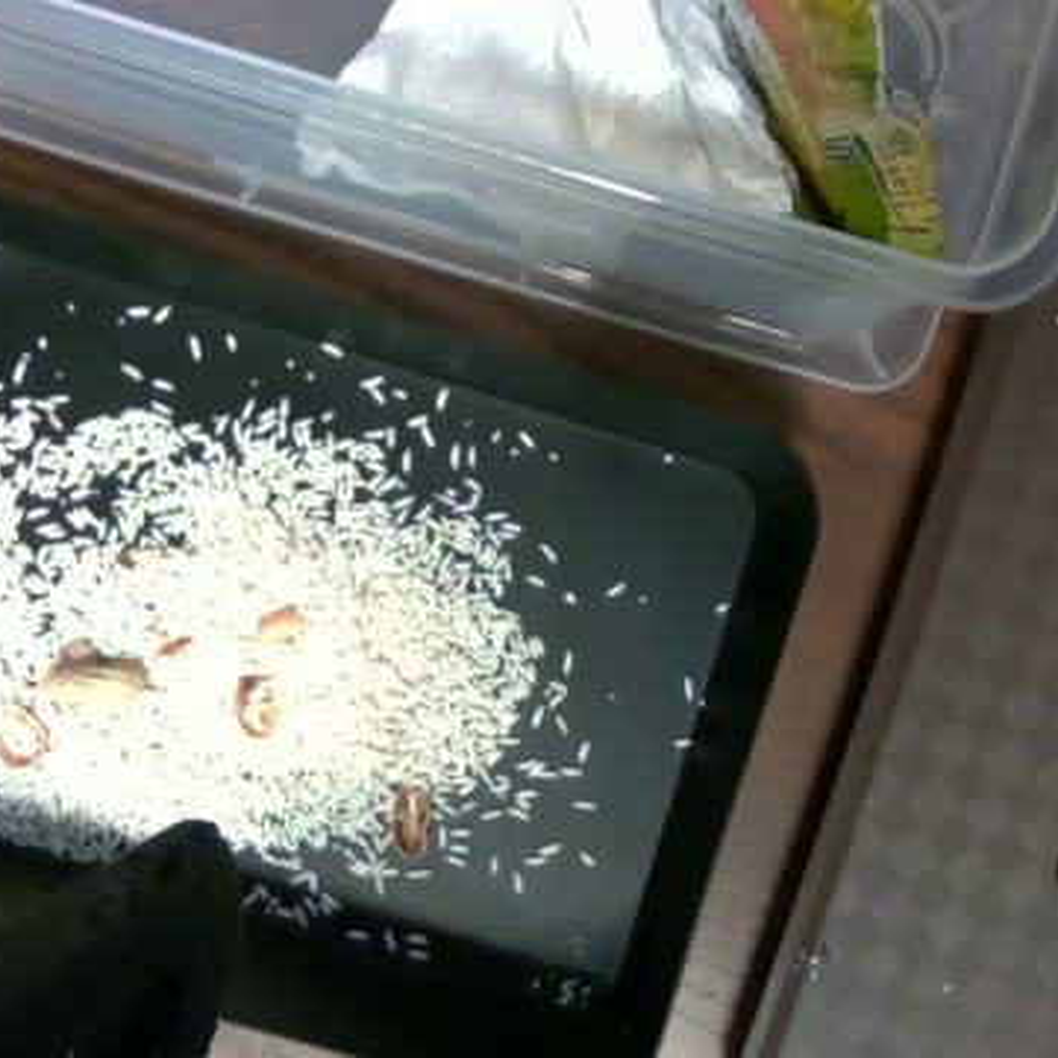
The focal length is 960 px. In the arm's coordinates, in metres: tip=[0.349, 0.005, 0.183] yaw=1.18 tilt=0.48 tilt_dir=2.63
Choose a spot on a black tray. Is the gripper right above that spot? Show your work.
Black tray: pixel (783, 601)
Going straight down, the gripper lands at: (601, 656)
Error right in the picture ≈ 0.052 m
Error up in the picture ≈ 0.018 m
Picture right, in the arm's axes = (cos(yaw), sin(yaw)) = (cos(1.18), sin(1.18)) = (0.381, 0.925)
Picture up, in the arm's axes = (-sin(yaw), cos(yaw)) = (-0.925, 0.381)
Move = error right · picture right + error up · picture up = 0.052 · (0.381, 0.925) + 0.018 · (-0.925, 0.381) = (0.003, 0.055) m
Target = tip + move = (0.349, 0.005) + (0.003, 0.055) = (0.352, 0.060) m
Distance to move = √(0.003² + 0.055²) = 0.055 m
Lined up (within 0.02 m)? 0.055 ≥ 0.02, so no
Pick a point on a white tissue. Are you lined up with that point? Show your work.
White tissue: pixel (521, 107)
Going straight down, the gripper lands at: (601, 656)
Error right in the picture ≈ -0.024 m
Error up in the picture ≈ 0.156 m
Picture right, in the arm's axes = (cos(yaw), sin(yaw)) = (cos(1.18), sin(1.18)) = (0.381, 0.925)
Picture up, in the arm's axes = (-sin(yaw), cos(yaw)) = (-0.925, 0.381)
Move = error right · picture right + error up · picture up = -0.024 · (0.381, 0.925) + 0.156 · (-0.925, 0.381) = (-0.153, 0.037) m
Target = tip + move = (0.349, 0.005) + (-0.153, 0.037) = (0.196, 0.042) m
Distance to move = √((-0.153)² + 0.037²) = 0.157 m
Lined up (within 0.02 m)? 0.157 ≥ 0.02, so no
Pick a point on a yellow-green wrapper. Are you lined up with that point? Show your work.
Yellow-green wrapper: pixel (856, 133)
Going straight down, the gripper lands at: (601, 656)
Error right in the picture ≈ 0.059 m
Error up in the picture ≈ 0.132 m
Picture right, in the arm's axes = (cos(yaw), sin(yaw)) = (cos(1.18), sin(1.18)) = (0.381, 0.925)
Picture up, in the arm's axes = (-sin(yaw), cos(yaw)) = (-0.925, 0.381)
Move = error right · picture right + error up · picture up = 0.059 · (0.381, 0.925) + 0.132 · (-0.925, 0.381) = (-0.100, 0.105) m
Target = tip + move = (0.349, 0.005) + (-0.100, 0.105) = (0.249, 0.110) m
Distance to move = √((-0.100)² + 0.105²) = 0.145 m
Lined up (within 0.02 m)? 0.145 ≥ 0.02, so no
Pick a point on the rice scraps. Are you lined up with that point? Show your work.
Rice scraps: pixel (227, 648)
Going straight down, the gripper lands at: (601, 656)
Error right in the picture ≈ -0.110 m
Error up in the picture ≈ 0.001 m
Picture right, in the arm's axes = (cos(yaw), sin(yaw)) = (cos(1.18), sin(1.18)) = (0.381, 0.925)
Picture up, in the arm's axes = (-sin(yaw), cos(yaw)) = (-0.925, 0.381)
Move = error right · picture right + error up · picture up = -0.110 · (0.381, 0.925) + 0.001 · (-0.925, 0.381) = (-0.043, -0.101) m
Target = tip + move = (0.349, 0.005) + (-0.043, -0.101) = (0.306, -0.096) m
Distance to move = √((-0.043)² + (-0.101)²) = 0.110 m
Lined up (within 0.02 m)? 0.110 ≥ 0.02, so no
